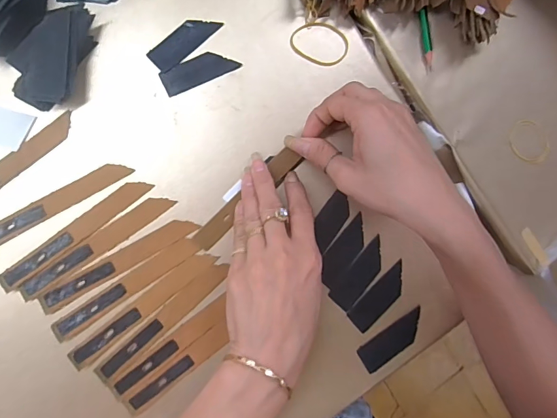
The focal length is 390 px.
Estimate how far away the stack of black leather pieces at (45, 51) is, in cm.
30.0
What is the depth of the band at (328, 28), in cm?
34.9
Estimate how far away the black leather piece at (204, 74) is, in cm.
32.7
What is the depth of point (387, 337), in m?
0.328
